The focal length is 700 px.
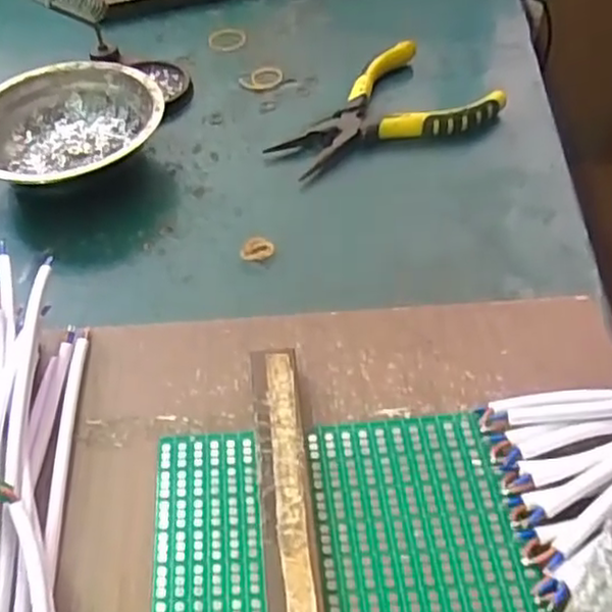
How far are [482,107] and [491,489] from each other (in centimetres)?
25.6

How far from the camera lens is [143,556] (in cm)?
27.6

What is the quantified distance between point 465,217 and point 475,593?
0.684 feet

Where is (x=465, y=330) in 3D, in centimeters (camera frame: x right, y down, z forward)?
(7.4, 1.1, 35.2)

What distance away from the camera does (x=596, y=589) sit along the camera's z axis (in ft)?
0.726

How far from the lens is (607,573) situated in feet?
0.723

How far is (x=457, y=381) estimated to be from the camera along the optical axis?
0.332m

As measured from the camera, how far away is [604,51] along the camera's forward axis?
816 mm

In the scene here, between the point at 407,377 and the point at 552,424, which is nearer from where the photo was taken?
the point at 552,424

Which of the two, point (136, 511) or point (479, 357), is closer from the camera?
point (136, 511)

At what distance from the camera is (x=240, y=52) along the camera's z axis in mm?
535

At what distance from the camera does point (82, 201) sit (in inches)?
16.35

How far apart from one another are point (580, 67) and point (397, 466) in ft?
2.228

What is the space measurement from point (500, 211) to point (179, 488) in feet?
0.783

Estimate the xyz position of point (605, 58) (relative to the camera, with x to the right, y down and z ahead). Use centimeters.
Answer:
(32.9, -27.8, 82.1)

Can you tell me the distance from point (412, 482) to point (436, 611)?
0.156 feet

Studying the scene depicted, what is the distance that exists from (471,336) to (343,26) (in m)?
0.299

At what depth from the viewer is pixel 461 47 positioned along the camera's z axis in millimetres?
524

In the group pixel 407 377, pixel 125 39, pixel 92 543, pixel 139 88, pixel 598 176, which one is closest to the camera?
pixel 92 543

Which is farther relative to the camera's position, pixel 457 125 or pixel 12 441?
pixel 457 125

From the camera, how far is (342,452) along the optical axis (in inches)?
12.04

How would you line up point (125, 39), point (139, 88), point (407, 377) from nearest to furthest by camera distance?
point (407, 377), point (139, 88), point (125, 39)

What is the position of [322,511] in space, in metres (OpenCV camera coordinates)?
(0.005, 0.081, 0.290)
